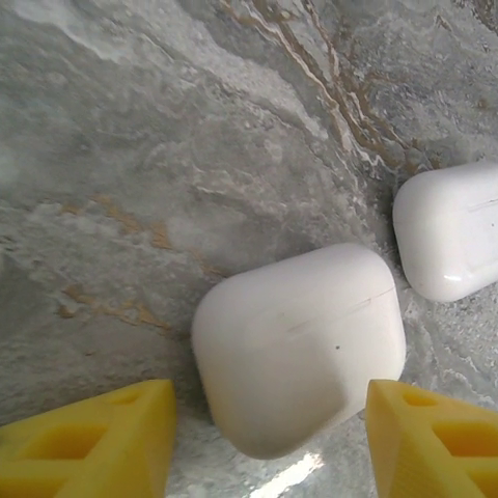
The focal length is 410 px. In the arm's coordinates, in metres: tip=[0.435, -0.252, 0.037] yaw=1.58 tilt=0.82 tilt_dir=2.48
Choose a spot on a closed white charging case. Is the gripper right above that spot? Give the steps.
Closed white charging case: pixel (302, 342)
Going straight down, the gripper lands at: (265, 400)
Gap right in the picture ~ 0.008 m
Gap up in the picture ~ 0.013 m
Picture right, in the arm's axes = (cos(yaw), sin(yaw)) = (cos(1.58), sin(1.58)) = (-0.009, 1.000)
Picture up, in the arm's axes = (-sin(yaw), cos(yaw)) = (-1.000, -0.009)
Move = gap right * picture right + gap up * picture up = 0.008 * (-0.009, 1.000) + 0.013 * (-1.000, -0.009) = (-0.013, 0.008) m
Target = tip + move = (0.435, -0.252) + (-0.013, 0.008) = (0.422, -0.244) m
Distance to move = sqrt((-0.013)**2 + 0.008**2) = 0.015 m
Lined up (within 0.02 m)? 0.015 < 0.02, so yes
